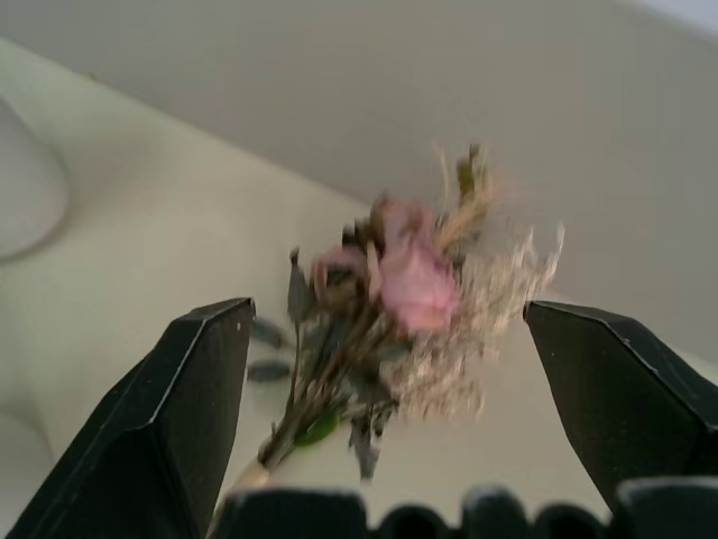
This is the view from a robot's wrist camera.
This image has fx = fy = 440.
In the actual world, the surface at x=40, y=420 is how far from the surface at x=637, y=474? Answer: 25.9 centimeters
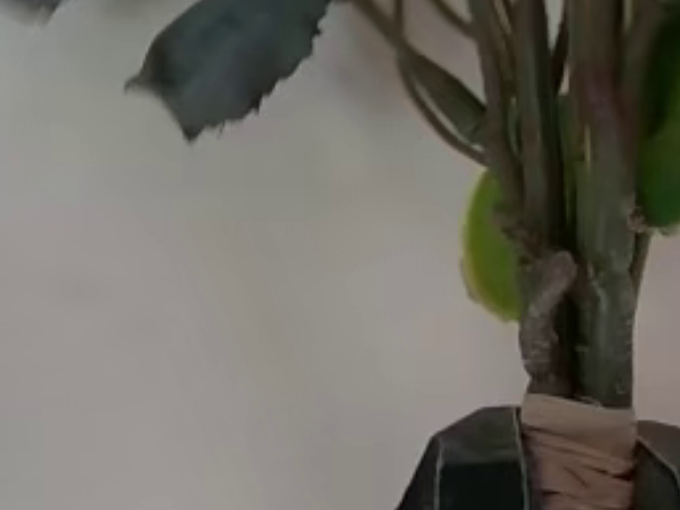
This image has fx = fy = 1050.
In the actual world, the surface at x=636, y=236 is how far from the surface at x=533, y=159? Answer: 1.2 centimeters
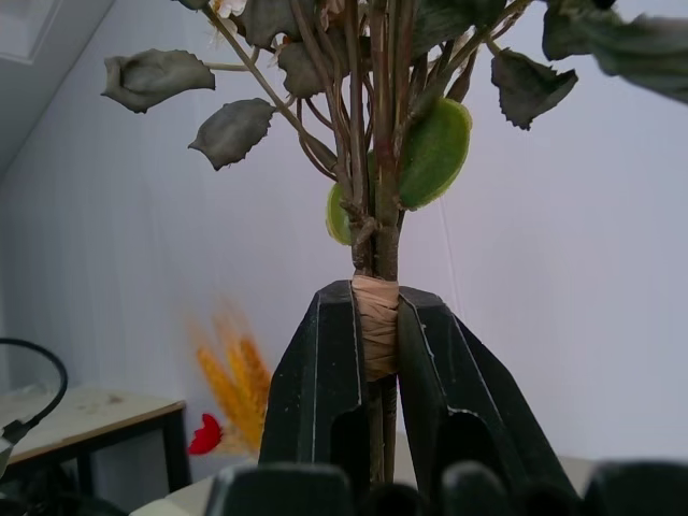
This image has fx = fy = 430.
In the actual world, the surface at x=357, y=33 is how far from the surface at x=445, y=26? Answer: 2.1 centimeters
